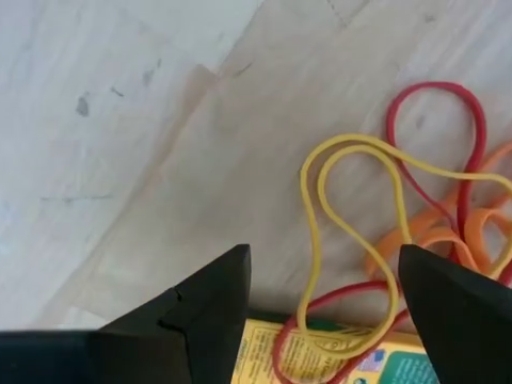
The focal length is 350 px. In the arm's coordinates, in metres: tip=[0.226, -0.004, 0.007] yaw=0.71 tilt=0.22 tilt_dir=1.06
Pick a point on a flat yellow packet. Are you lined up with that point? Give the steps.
Flat yellow packet: pixel (319, 347)
Spot straight below the gripper: (318, 242)
Offset right in the picture ≈ -0.001 m
Offset up in the picture ≈ -0.036 m
Picture right, in the arm's axes = (cos(yaw), sin(yaw)) = (cos(0.71), sin(0.71)) = (0.758, 0.652)
Picture up, in the arm's axes = (-sin(yaw), cos(yaw)) = (-0.652, 0.758)
Move = offset right × picture right + offset up × picture up = -0.001 × (0.758, 0.652) + (-0.036) × (-0.652, 0.758) = (0.023, -0.028) m
New position = tip + move = (0.226, -0.004) + (0.023, -0.028) = (0.249, -0.032) m
Distance to move = √(0.023² + (-0.028)²) = 0.036 m
Lined up (within 0.02 m)? 0.036 ≥ 0.02, so no
